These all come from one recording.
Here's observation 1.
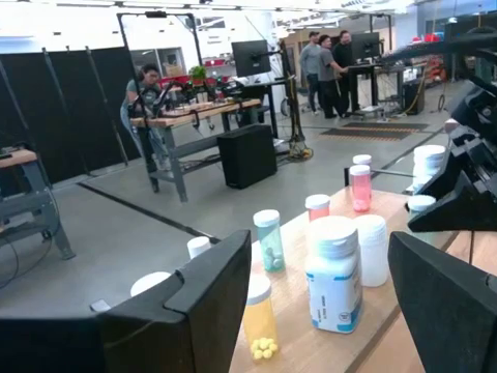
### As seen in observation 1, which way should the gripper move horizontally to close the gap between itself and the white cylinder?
Right

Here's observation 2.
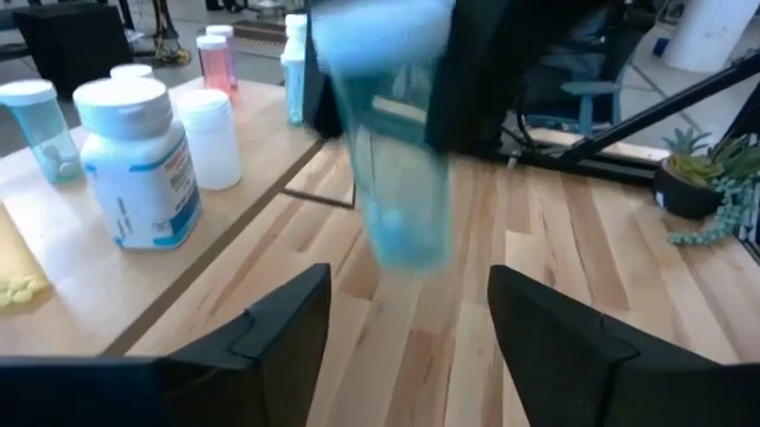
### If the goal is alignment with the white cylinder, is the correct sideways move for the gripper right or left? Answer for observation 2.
Left

